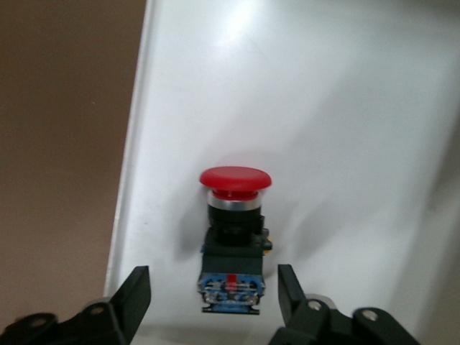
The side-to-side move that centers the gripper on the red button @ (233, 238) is 1.2 cm right.
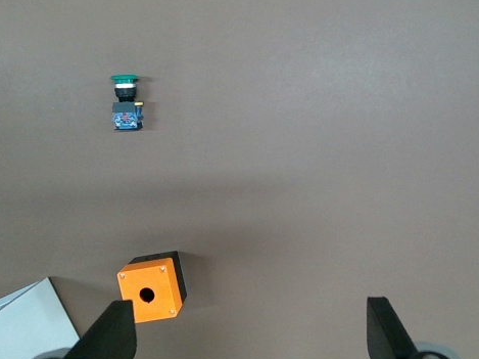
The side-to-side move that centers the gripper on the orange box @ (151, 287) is 16.3 cm left.
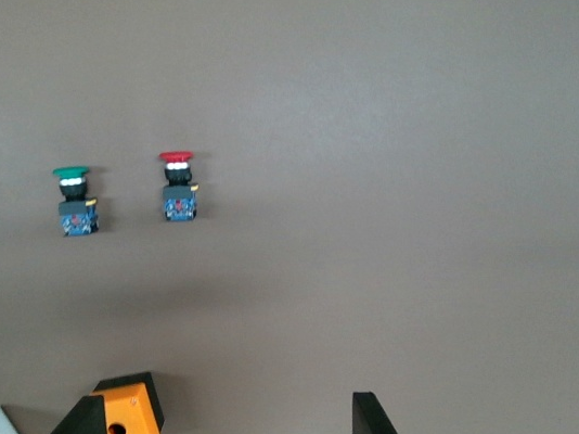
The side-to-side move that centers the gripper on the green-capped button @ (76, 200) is 19.6 cm left.
